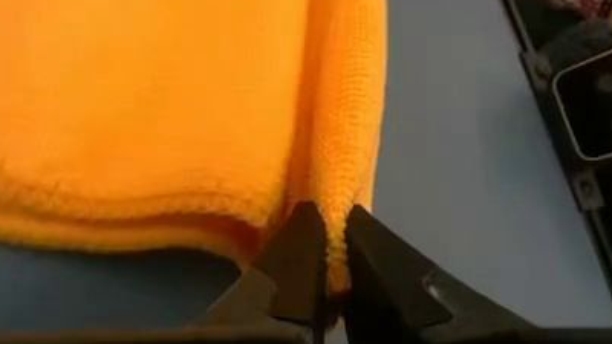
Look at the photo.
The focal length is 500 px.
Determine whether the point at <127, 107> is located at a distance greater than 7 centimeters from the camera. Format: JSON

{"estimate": true}

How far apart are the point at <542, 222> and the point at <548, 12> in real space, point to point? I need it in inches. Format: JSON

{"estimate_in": 5.1}

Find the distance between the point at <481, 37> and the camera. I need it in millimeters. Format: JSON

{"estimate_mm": 225}

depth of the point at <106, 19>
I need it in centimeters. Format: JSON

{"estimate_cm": 11.7}

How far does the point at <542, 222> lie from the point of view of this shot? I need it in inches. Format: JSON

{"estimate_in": 8.0}

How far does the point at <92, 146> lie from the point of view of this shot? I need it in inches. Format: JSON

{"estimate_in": 4.0}

